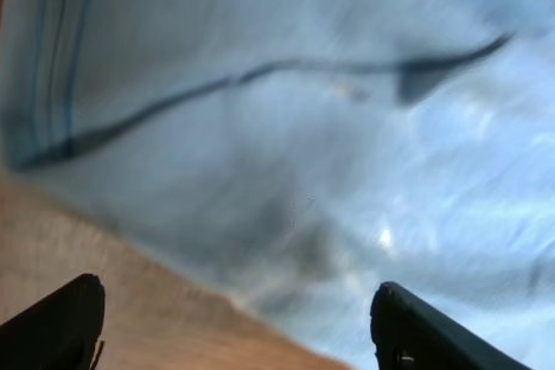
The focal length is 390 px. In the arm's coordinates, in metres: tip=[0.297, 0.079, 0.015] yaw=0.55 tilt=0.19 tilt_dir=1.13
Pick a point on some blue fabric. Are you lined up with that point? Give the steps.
Blue fabric: pixel (301, 189)
Where the gripper would land: (225, 239)
Error right in the picture: about 0.023 m
Error up in the picture: about 0.015 m
Picture right, in the arm's axes = (cos(yaw), sin(yaw)) = (cos(0.55), sin(0.55)) = (0.853, 0.523)
Picture up, in the arm's axes = (-sin(yaw), cos(yaw)) = (-0.523, 0.853)
Move = error right * picture right + error up * picture up = 0.023 * (0.853, 0.523) + 0.015 * (-0.523, 0.853) = (0.012, 0.025) m
New position = tip + move = (0.297, 0.079) + (0.012, 0.025) = (0.309, 0.104) m
Length of the move = sqrt(0.012^2 + 0.025^2) = 0.028 m
Lined up (within 0.02 m)? 0.028 >= 0.02, so no
